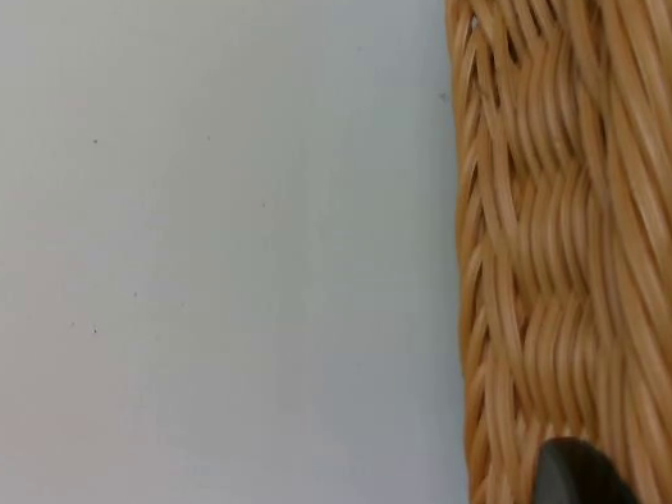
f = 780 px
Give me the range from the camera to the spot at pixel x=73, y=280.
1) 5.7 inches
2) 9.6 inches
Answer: 2
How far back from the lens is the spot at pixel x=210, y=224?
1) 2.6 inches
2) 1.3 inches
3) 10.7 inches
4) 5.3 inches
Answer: 3
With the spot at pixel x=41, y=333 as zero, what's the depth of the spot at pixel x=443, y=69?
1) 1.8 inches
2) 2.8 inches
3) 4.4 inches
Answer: 3
